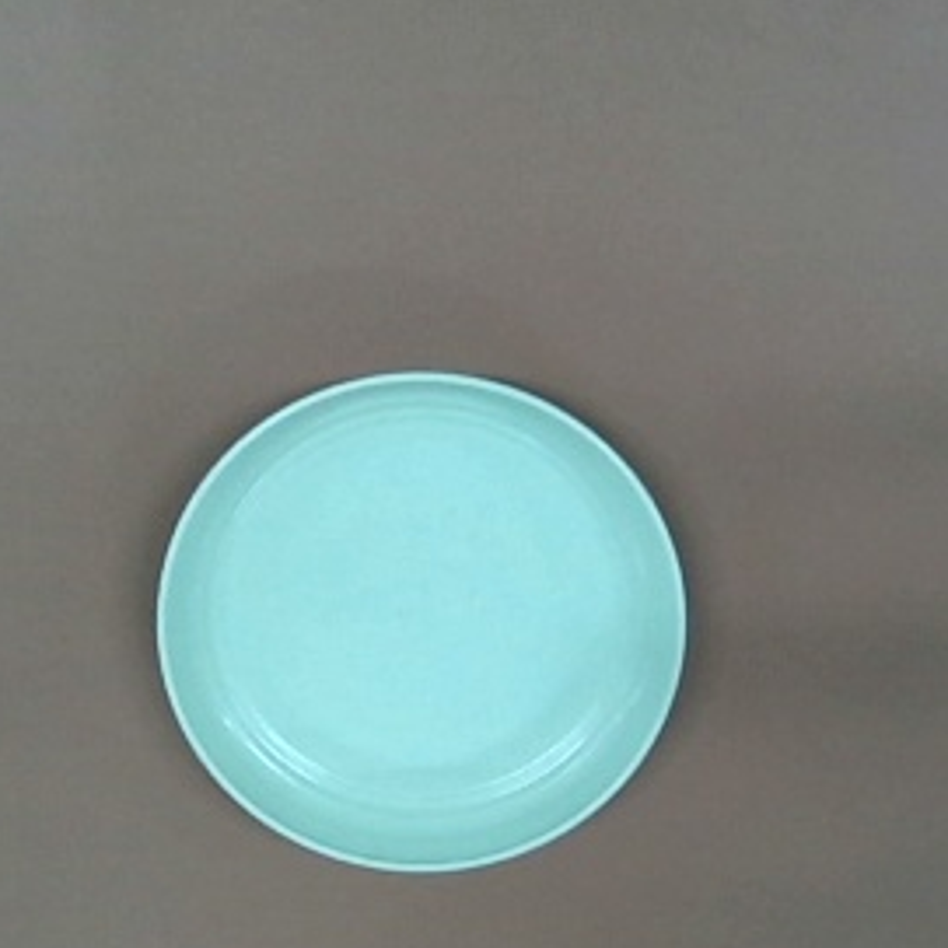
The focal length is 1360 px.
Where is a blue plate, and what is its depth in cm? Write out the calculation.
Pixel: (421, 589)
Endpoints: (159, 622), (683, 622)
Apparent span = 683 - 159 = 524 px
Physical span ~ 19.7 cm
Depth = focal length * physical span / apparent span = 1360 * 19.7 / 524 = 51.1 cm
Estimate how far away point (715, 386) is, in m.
0.51
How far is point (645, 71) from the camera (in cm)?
48.0
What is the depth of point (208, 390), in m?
0.51
